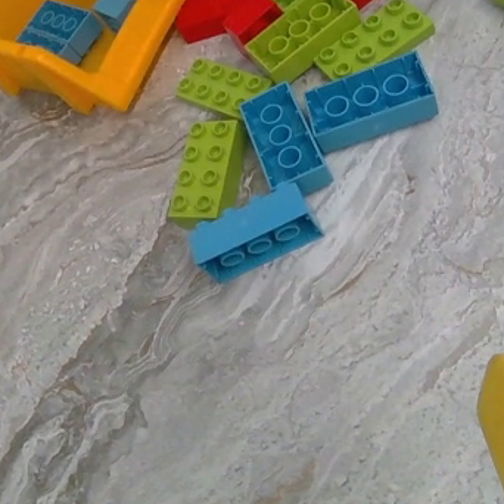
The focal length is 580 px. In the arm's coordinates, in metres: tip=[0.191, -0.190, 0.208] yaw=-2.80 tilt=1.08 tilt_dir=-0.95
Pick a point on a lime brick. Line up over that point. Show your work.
Lime brick: pixel (389, 33)
Where the gripper would land: (409, 477)
Gap right in the picture ~ 0.036 m, ignoring height (the point only appears left of the landing spot because of the viewpoint)
Gap up in the picture ~ 0.225 m
Picture right, in the arm's axes = (cos(yaw), sin(yaw)) = (cos(-2.80), sin(-2.80)) = (-0.942, -0.335)
Picture up, in the arm's axes = (-sin(yaw), cos(yaw)) = (0.335, -0.942)
Move = gap right * picture right + gap up * picture up = 0.036 * (-0.942, -0.335) + 0.225 * (0.335, -0.942) = (0.041, -0.224) m
Goal = tip + move = (0.191, -0.190) + (0.041, -0.224) = (0.232, -0.414) m
Length of the move = sqrt(0.041**2 + (-0.224)**2) = 0.228 m
Already lined up (within 0.02 m)? 0.228 >= 0.02, so no
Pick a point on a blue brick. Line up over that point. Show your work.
Blue brick: pixel (282, 139)
Where the gripper would land: (409, 477)
Gap right in the picture ~ -0.033 m
Gap up in the picture ~ 0.171 m
Picture right, in the arm's axes = (cos(yaw), sin(yaw)) = (cos(-2.80), sin(-2.80)) = (-0.942, -0.335)
Picture up, in the arm's axes = (-sin(yaw), cos(yaw)) = (0.335, -0.942)
Move = gap right * picture right + gap up * picture up = -0.033 * (-0.942, -0.335) + 0.171 * (0.335, -0.942) = (0.088, -0.150) m
Goal = tip + move = (0.191, -0.190) + (0.088, -0.150) = (0.279, -0.340) m
Length of the move = sqrt(0.088**2 + (-0.150)**2) = 0.174 m
Already lined up (within 0.02 m)? 0.174 >= 0.02, so no
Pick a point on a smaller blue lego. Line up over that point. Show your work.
Smaller blue lego: pixel (114, 3)
Where the gripper would land: (409, 477)
Gap right in the picture ~ -0.141 m
Gap up in the picture ~ 0.316 m
Picture right, in the arm's axes = (cos(yaw), sin(yaw)) = (cos(-2.80), sin(-2.80)) = (-0.942, -0.335)
Picture up, in the arm's axes = (-sin(yaw), cos(yaw)) = (0.335, -0.942)
Move = gap right * picture right + gap up * picture up = -0.141 * (-0.942, -0.335) + 0.316 * (0.335, -0.942) = (0.239, -0.250) m
Goal = tip + move = (0.191, -0.190) + (0.239, -0.250) = (0.430, -0.440) m
Length of the move = sqrt(0.239**2 + (-0.250)**2) = 0.346 m
Already lined up (within 0.02 m)? 0.346 >= 0.02, so no
